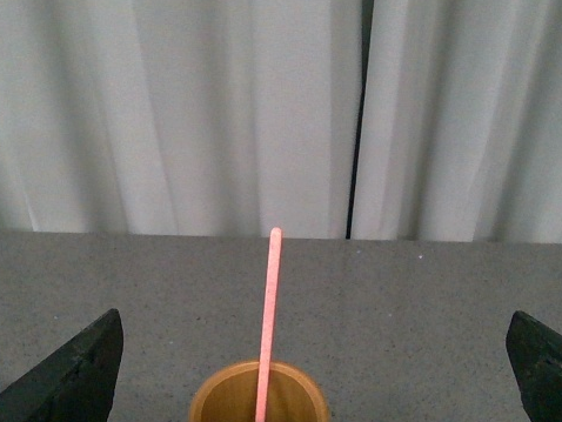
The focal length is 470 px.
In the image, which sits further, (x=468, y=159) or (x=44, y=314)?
(x=468, y=159)

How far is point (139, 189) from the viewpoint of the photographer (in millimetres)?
642

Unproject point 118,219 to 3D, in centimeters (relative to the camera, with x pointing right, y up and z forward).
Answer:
(-25.0, -1.3, 71.2)

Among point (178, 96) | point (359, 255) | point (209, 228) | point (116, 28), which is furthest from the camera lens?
point (209, 228)

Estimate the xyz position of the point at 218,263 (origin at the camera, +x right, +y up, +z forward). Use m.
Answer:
(-0.082, -0.069, 0.607)

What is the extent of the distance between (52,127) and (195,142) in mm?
189

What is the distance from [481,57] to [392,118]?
0.118m

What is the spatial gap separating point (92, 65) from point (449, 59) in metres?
0.435

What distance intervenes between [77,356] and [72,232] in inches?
26.18

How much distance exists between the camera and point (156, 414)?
40.8cm

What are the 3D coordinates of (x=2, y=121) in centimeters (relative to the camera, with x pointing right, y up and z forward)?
(-36.5, 11.7, 60.1)

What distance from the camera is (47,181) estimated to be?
25.27 inches

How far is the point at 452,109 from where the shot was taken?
58.4 cm

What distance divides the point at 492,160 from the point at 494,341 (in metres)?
0.234

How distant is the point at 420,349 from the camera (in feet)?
1.567

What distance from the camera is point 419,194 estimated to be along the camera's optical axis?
66.4 centimetres

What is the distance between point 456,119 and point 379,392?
0.345m

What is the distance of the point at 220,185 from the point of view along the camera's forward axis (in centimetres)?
64.9

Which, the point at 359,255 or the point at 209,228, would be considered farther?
the point at 209,228

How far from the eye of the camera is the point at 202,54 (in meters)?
0.553

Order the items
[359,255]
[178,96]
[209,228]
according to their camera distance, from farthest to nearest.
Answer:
[209,228] > [359,255] > [178,96]

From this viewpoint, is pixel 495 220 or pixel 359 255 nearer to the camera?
pixel 359 255

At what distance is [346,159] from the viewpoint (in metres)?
0.618
